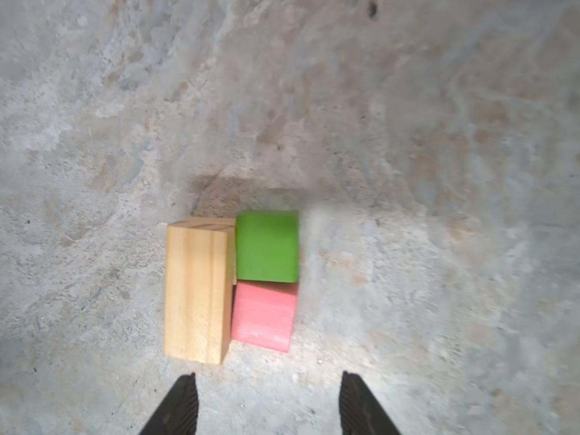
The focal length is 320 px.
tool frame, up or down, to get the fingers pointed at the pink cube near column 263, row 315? down
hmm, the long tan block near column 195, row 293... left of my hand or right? left
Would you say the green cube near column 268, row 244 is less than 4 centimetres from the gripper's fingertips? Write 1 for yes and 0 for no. 0
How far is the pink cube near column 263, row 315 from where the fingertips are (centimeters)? about 6.3 centimetres
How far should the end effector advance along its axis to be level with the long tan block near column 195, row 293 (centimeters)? about 5.3 centimetres
